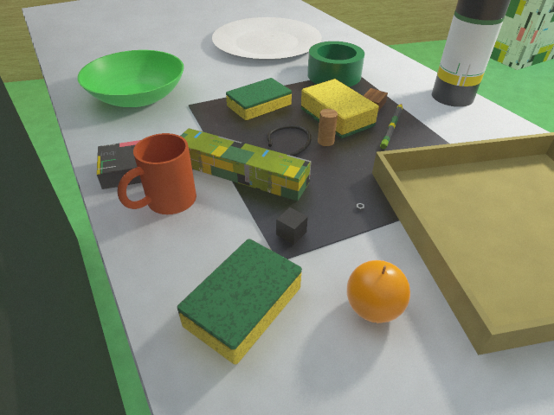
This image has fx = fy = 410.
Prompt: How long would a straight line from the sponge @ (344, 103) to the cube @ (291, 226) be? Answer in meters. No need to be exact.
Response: The actual distance between the sponge @ (344, 103) and the cube @ (291, 226) is close to 0.28 m.

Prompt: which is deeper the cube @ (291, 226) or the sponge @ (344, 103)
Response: Of the cube @ (291, 226) and the sponge @ (344, 103), the camera is farther from the sponge.

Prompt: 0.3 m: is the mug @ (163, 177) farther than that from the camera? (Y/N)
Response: Y

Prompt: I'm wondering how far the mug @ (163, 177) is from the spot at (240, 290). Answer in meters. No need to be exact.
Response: As the crow flies, the spot at (240, 290) to the mug @ (163, 177) is 0.18 m.

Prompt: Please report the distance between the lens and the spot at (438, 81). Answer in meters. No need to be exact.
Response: The spot at (438, 81) appears at a camera distance of 0.75 m.

